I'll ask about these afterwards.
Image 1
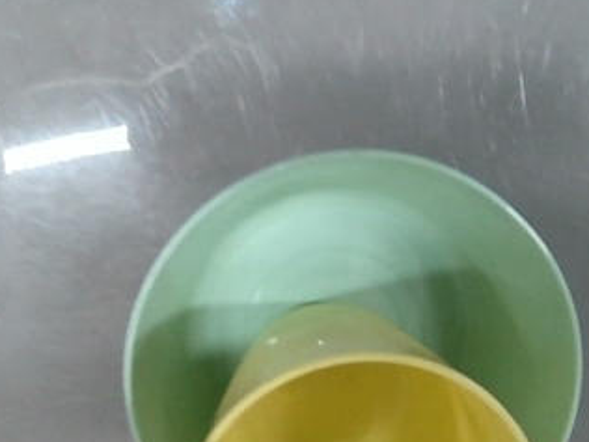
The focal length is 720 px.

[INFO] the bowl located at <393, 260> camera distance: 232 mm
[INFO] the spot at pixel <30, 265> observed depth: 227 mm
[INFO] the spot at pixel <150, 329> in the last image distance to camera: 208 mm
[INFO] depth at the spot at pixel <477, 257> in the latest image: 228 mm
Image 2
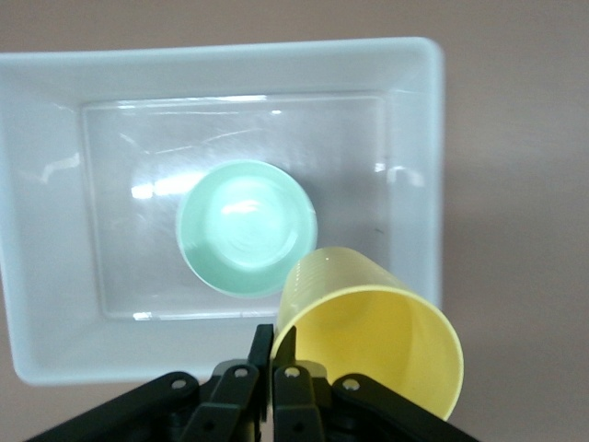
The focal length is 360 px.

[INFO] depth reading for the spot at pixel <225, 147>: 344 mm
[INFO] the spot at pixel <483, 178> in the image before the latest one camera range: 230 mm
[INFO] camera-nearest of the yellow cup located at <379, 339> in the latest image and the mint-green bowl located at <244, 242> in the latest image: the yellow cup
